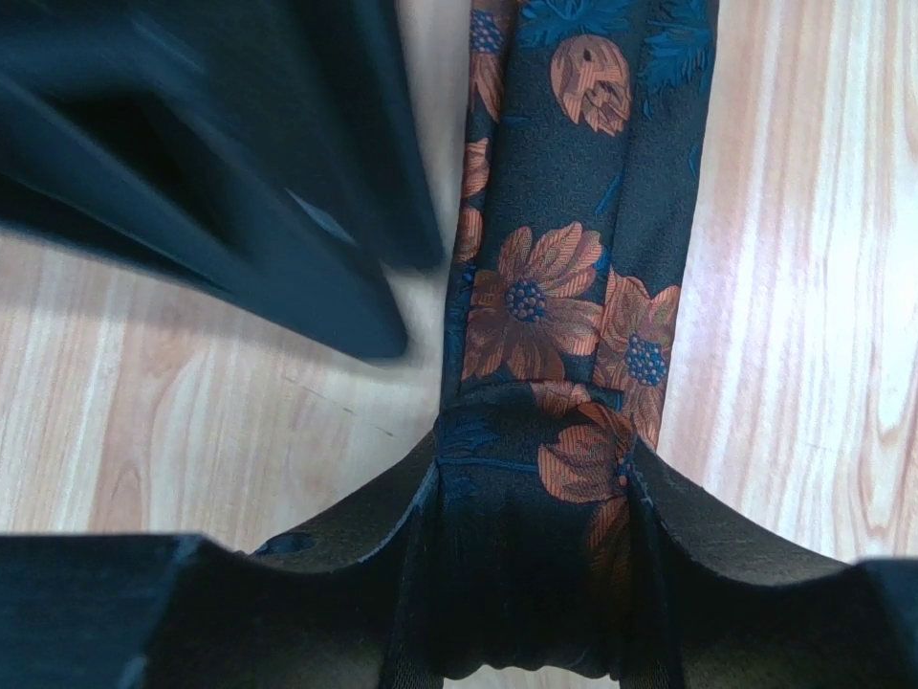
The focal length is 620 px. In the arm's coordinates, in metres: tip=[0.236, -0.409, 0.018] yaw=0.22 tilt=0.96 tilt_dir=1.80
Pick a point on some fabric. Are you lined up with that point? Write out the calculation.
Fabric: pixel (592, 68)
Spot straight below the gripper: (536, 429)
Offset right in the picture ≈ 0.013 m
Offset up in the picture ≈ 0.081 m
Picture right, in the arm's axes = (cos(yaw), sin(yaw)) = (cos(0.22), sin(0.22)) = (0.976, 0.218)
Picture up, in the arm's axes = (-sin(yaw), cos(yaw)) = (-0.218, 0.976)
Move = offset right × picture right + offset up × picture up = 0.013 × (0.976, 0.218) + 0.081 × (-0.218, 0.976) = (-0.005, 0.082) m
Target = tip + move = (0.236, -0.409) + (-0.005, 0.082) = (0.231, -0.327) m
Length of the move = √((-0.005)² + 0.082²) = 0.082 m
Lined up (within 0.02 m)? 0.082 ≥ 0.02, so no
